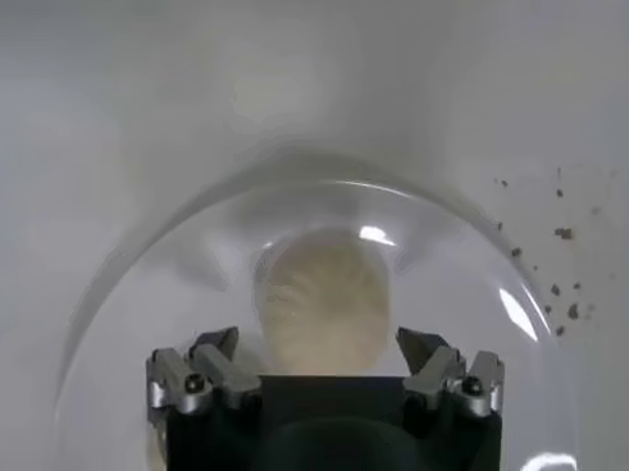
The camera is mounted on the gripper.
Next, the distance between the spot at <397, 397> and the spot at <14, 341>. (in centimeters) 22.0
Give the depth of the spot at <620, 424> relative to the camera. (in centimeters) 29.6
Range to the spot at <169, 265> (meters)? 0.245
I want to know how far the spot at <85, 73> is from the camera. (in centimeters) 25.4
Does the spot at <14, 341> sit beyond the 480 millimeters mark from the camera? No.
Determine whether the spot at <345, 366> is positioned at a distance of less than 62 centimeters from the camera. Yes.
